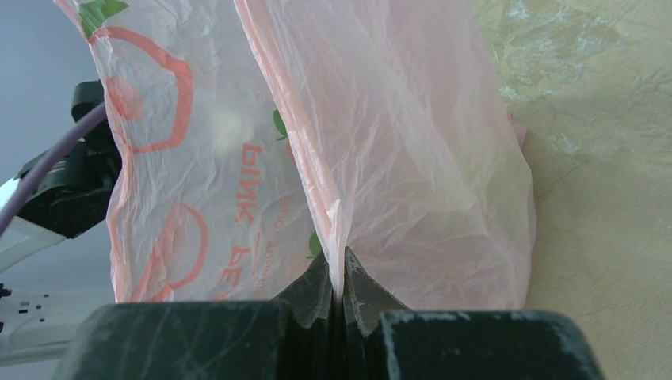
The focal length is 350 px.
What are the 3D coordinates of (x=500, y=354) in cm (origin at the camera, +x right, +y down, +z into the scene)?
(1.4, 1.4, 3.1)

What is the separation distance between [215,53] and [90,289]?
764 mm

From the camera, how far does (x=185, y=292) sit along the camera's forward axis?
0.744 feet

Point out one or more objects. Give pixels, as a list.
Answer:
- bag (412,158)

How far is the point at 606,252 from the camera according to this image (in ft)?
0.766

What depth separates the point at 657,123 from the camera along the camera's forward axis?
0.220m

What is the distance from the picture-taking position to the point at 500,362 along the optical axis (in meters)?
0.030

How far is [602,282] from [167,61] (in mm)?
313

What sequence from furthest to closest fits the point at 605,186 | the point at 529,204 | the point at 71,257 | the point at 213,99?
the point at 71,257 → the point at 529,204 → the point at 605,186 → the point at 213,99

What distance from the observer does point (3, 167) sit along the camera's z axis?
589 millimetres

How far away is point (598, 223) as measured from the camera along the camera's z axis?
239mm

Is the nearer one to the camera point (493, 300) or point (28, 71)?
point (493, 300)

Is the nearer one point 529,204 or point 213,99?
point 213,99

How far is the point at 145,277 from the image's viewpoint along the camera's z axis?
21.6 centimetres

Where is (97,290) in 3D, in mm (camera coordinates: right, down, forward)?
(-534, 210, 743)

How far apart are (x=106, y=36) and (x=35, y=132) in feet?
1.949

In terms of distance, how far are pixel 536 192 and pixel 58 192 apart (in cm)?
40.3

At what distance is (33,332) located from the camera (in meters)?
0.415
